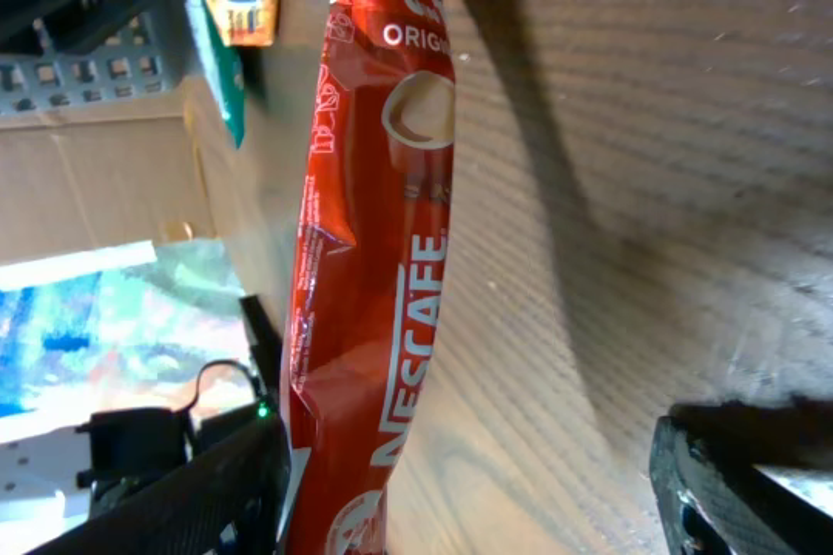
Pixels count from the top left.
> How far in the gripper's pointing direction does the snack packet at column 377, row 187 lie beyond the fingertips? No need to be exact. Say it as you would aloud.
One centimetre
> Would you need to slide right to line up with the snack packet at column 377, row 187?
No
